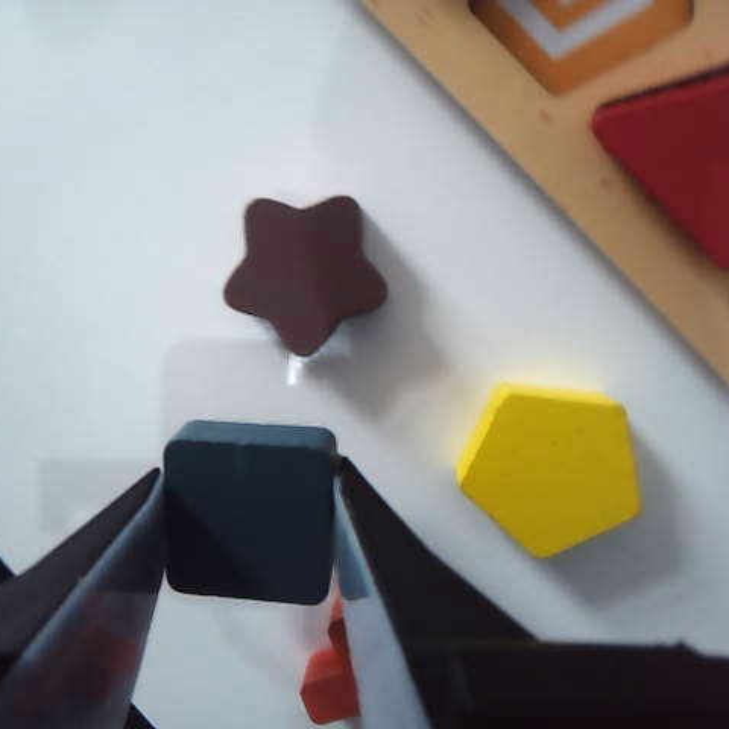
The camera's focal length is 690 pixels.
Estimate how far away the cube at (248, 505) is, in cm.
11.5
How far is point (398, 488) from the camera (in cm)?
16.2
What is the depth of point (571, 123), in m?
0.125
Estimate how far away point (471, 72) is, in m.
0.130
